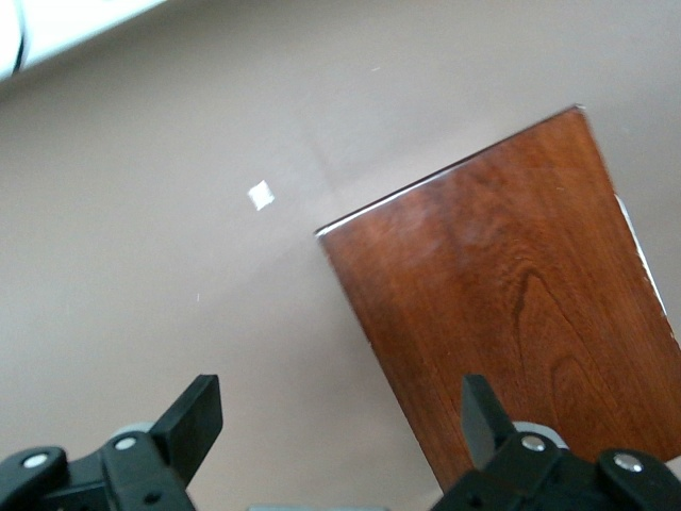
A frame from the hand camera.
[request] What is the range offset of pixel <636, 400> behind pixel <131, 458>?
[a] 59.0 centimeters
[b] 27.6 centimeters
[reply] [b] 27.6 centimeters
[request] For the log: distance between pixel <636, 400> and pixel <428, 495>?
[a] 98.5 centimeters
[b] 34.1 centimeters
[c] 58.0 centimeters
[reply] [b] 34.1 centimeters
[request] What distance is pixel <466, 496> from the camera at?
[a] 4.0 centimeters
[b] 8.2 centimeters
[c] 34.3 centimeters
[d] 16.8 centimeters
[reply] [b] 8.2 centimeters
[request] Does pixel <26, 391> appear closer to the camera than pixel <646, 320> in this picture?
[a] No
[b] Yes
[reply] [a] No
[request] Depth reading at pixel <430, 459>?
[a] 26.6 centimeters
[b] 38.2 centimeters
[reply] [b] 38.2 centimeters
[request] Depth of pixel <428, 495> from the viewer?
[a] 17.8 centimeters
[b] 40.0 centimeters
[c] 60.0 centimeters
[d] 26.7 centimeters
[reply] [c] 60.0 centimeters
